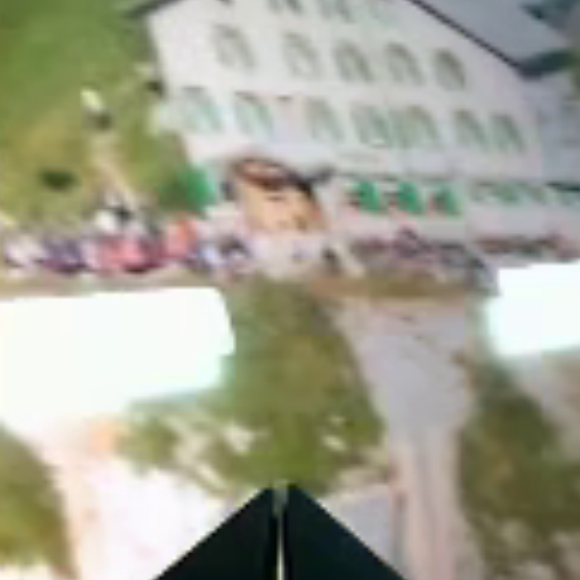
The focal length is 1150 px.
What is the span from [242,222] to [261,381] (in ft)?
0.219

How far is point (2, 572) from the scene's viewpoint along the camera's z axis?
1.244 feet

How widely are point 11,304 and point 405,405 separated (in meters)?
0.174

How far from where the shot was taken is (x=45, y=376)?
1.340ft

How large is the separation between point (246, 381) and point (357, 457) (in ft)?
0.189

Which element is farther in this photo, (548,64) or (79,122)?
(548,64)

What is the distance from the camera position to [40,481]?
1.298ft

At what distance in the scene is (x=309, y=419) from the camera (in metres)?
0.463

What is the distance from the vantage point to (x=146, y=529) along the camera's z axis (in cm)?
41.1

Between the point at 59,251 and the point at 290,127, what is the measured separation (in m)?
0.129

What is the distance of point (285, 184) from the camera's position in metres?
0.494

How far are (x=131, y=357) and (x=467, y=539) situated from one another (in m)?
0.170

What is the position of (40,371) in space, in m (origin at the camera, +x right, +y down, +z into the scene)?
(-0.089, 0.029, 0.408)

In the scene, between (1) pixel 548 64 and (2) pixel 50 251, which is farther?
(1) pixel 548 64

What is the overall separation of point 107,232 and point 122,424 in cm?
7.5

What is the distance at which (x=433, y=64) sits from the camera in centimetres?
57.0

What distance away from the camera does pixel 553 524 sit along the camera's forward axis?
522 mm

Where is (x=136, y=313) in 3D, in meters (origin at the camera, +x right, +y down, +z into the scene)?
(-0.058, 0.009, 0.436)

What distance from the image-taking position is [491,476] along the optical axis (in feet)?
1.668

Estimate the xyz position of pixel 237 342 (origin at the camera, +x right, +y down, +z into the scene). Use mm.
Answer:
(-21, 21, 455)
